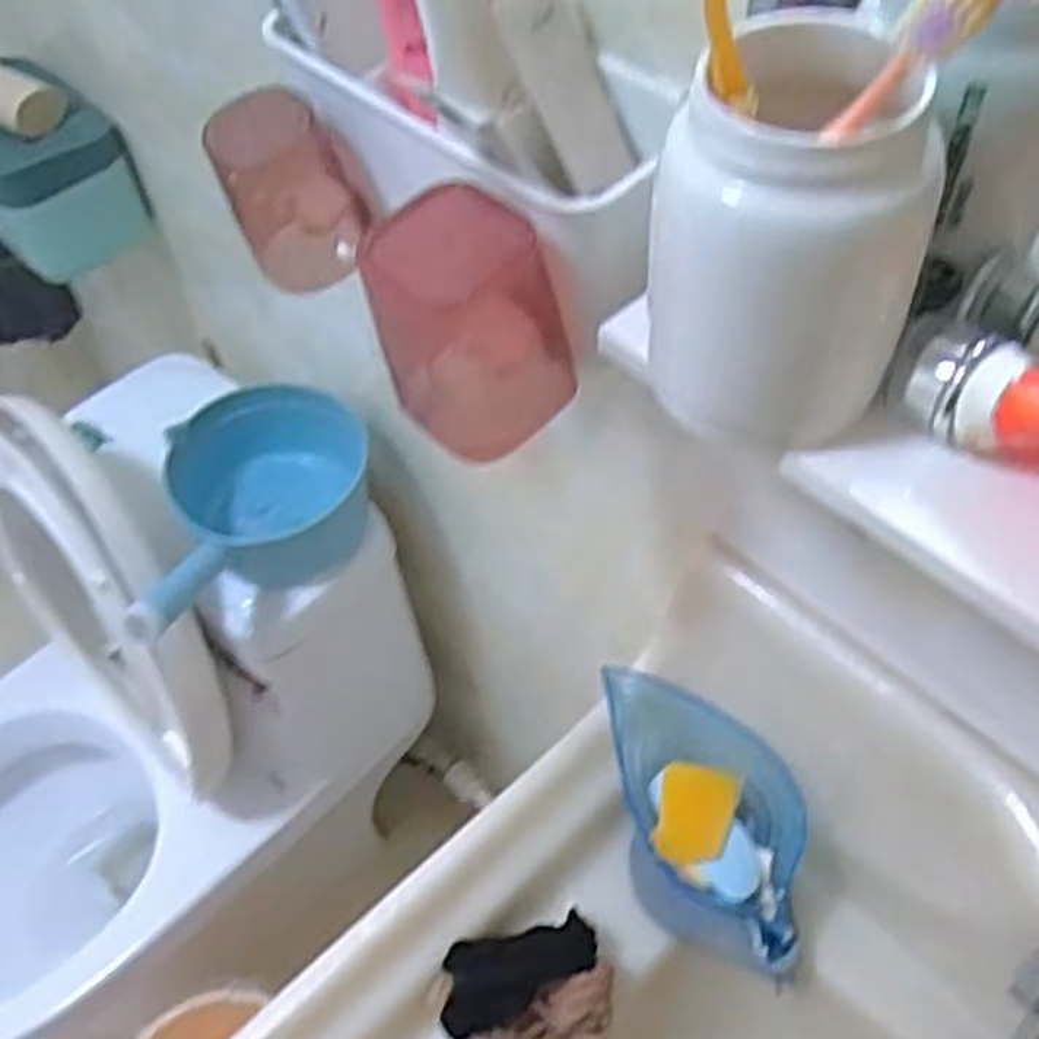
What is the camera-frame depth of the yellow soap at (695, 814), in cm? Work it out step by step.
Edges: (688, 762), (688, 867)
Real size across the line of sight ≈ 5.9 cm
Size in the image = 867 - 762 = 105 px
Focal length ≈ 1030 px
Depth = focal length × real size / size in the image = 1030 × 5.9 / 105 = 57.9 cm
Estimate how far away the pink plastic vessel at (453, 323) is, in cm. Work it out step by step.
Edges: (428, 189), (508, 453)
Real size across the line of sight ≈ 11.7 cm
Size in the image = √((508 - 428)² + (453 - 189)²) = 276 px
Depth = focal length × real size / size in the image = 1030 × 11.7 / 276 = 43.7 cm
